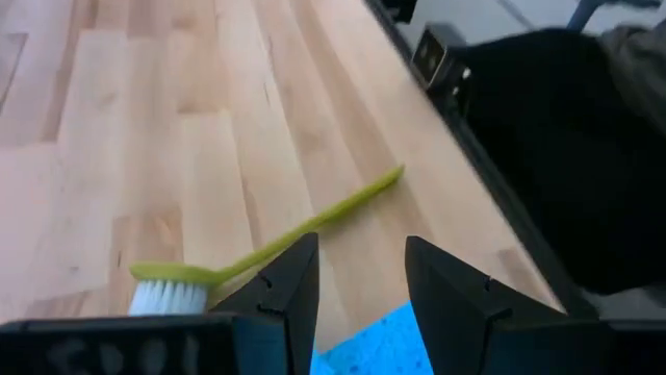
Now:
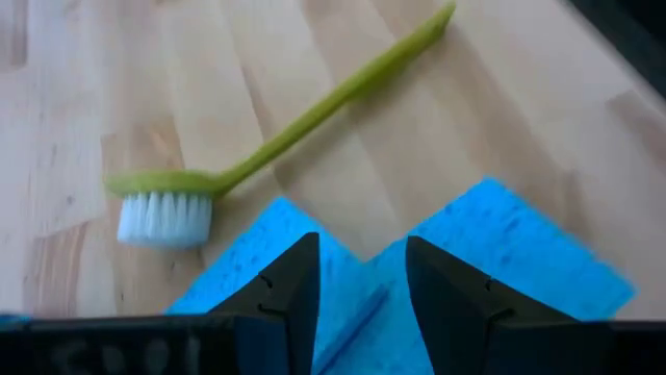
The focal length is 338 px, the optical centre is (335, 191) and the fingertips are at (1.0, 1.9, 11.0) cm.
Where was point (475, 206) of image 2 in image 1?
[402, 322]
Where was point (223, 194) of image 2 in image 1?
[216, 285]
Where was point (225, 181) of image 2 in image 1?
[220, 277]
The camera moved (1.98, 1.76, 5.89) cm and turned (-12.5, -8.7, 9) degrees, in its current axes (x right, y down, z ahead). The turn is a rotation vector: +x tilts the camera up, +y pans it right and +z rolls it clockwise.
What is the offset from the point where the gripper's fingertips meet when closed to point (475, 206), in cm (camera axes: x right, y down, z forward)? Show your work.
In image 1: (402, 322)
Lens distortion: small
Corrected for the turn = (402, 322) rotated by (12.5, 8.7, -9) degrees = (466, 231)
Shift in y = 231 − 206 = 25 px
Pixels from centre = 231 − 191 = 40 px
Depth = (focal length × move down − pixels from centre × move ahead) ÷ shift = (338 × 1.76 − 40 × 5.89) ÷ 25 = (594.88 − 235.6) ÷ 25 = 359.28 ÷ 25 = 14.4 cm
Right of the camera = (x − centre x) × depth ÷ focal length = (475 − 335) × 14.4 ÷ 338 = 6.0 cm
Down from the camera = (y − centre y) × depth ÷ focal length = (206 − 191) × 14.4 ÷ 338 = 0.6 cm
From the fingertips = (right, down, depth) − fingertips = (6.0, 0.6, 14.4) − (1.0, 1.9, 11.0) = (5.0, -1.3, 3.4) cm
Between the fingers? no
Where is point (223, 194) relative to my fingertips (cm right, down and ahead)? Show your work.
In image 1: (216, 285)
Lens distortion: small
Corrected for the turn = (216, 285) rotated by (12.5, 8.7, -9) degrees = (284, 219)
Shift in x = 284 − 223 = 61 px
Pixels from centre = 284 − 335 = -51 px
Depth = (focal length × move right − pixels from centre × move ahead) ÷ shift = (338 × 1.98 − (-51) × 5.89) ÷ 61 = (669.24 − (-300.39)) ÷ 61 = 969.63 ÷ 61 = 15.9 cm
Right of the camera = (x − centre x) × depth ÷ focal length = (223 − 335) × 15.9 ÷ 338 = -5.3 cm
Down from the camera = (y − centre y) × depth ÷ focal length = (194 − 191) × 15.9 ÷ 338 = 0.1 cm
From the fingertips = (right, down, depth) − fingertips = (-5.3, 0.1, 15.9) − (1.0, 1.9, 11.0) = (-6.3, -1.8, 4.9) cm
Between the fingers? no
